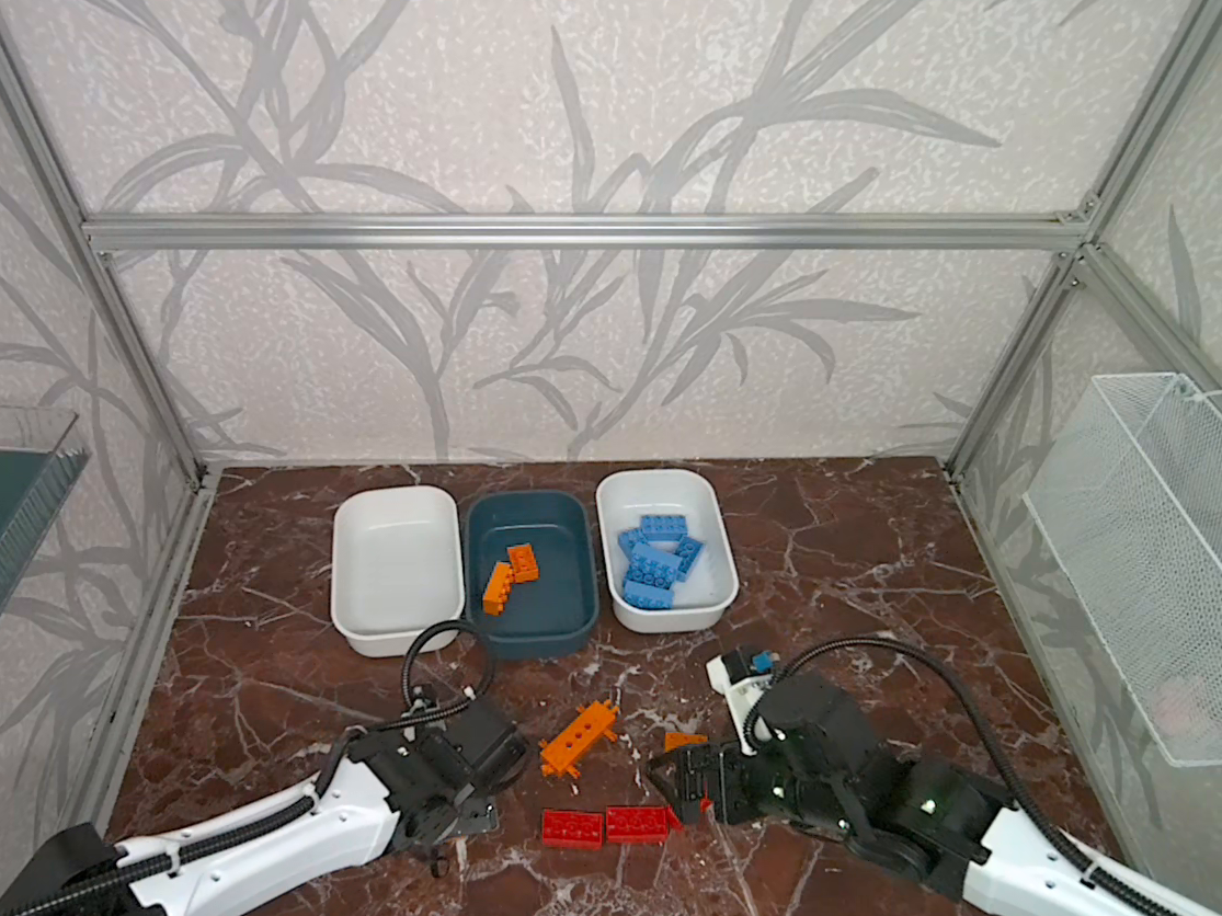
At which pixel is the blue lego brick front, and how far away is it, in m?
(686, 548), 1.104 m
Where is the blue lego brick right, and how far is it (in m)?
(636, 546), 1.081 m
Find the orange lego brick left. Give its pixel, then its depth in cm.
(498, 587), 105.1 cm
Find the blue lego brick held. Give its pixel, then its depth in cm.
(665, 528), 113.1 cm
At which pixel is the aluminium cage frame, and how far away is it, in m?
(92, 237), 0.947 m
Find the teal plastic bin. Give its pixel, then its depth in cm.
(543, 618), 107.6 cm
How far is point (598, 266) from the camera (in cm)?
102.1
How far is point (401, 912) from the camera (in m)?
0.829
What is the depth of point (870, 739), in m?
0.587
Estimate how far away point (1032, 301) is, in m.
1.050
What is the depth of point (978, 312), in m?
1.076
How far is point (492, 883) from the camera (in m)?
0.847
